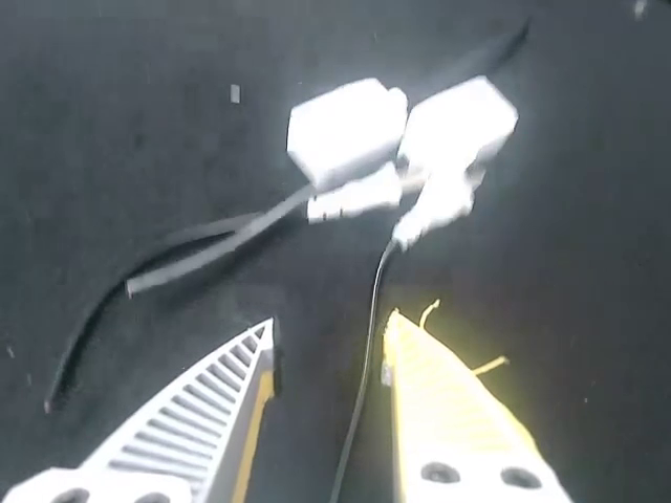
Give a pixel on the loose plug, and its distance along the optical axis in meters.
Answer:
[432, 205], 0.202 meters

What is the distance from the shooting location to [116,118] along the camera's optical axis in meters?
0.216

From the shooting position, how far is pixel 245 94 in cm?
23.3

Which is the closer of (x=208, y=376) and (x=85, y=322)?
(x=208, y=376)

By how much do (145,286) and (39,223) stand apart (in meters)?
0.051

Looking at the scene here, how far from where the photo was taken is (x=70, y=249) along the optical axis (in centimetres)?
18.6

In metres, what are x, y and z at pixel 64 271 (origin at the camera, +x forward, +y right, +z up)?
(0.182, -0.098, -0.010)

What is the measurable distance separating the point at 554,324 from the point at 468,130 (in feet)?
0.299

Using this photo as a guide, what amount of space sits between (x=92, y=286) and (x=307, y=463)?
0.102 m

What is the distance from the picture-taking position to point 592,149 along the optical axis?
9.85 inches

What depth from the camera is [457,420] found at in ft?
0.282

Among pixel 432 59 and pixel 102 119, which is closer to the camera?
pixel 102 119

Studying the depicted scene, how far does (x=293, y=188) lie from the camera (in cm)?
21.2

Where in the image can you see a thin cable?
[368,347]

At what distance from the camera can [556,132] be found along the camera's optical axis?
0.824ft

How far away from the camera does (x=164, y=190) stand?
8.00 inches

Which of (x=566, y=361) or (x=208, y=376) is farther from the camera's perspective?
(x=566, y=361)

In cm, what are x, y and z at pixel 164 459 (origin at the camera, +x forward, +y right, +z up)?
(7.9, -2.6, -3.5)

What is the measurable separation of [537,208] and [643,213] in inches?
2.24
